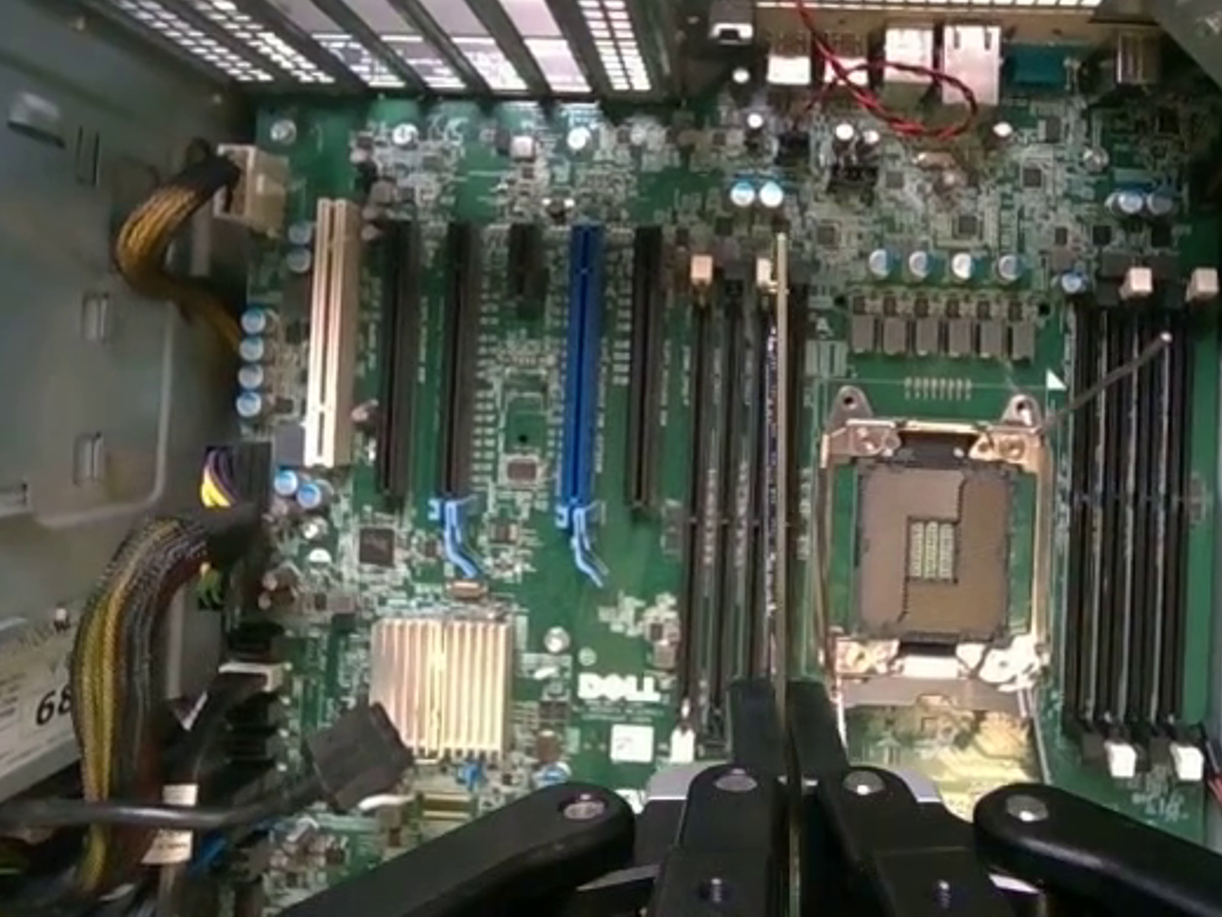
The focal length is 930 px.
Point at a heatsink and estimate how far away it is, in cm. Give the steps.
Pixel: (442, 671)
Opposite edges: (440, 619), (440, 758)
Size in pixels = 758 - 619 = 139 px
Actual size ≈ 4.5 cm
Depth = focal length * actual size / size in pixels = 930 * 4.5 / 139 = 30.1 cm
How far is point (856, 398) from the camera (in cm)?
30.3
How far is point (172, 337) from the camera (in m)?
0.282
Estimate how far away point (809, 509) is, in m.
0.302
